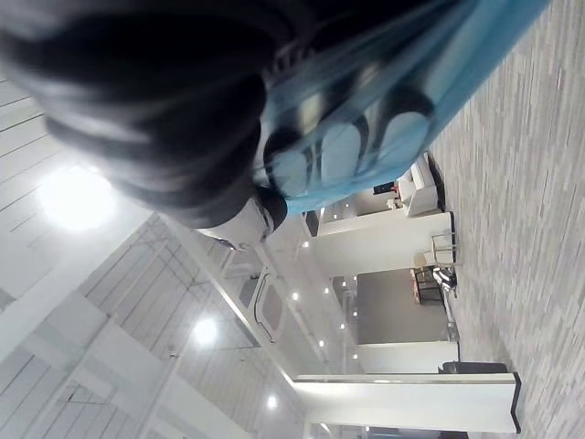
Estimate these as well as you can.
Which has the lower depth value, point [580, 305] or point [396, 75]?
point [396, 75]
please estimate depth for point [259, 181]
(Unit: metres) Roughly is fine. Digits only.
0.1
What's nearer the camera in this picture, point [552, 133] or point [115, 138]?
point [115, 138]
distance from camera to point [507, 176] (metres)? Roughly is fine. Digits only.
2.1
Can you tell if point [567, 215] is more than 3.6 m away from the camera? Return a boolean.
False
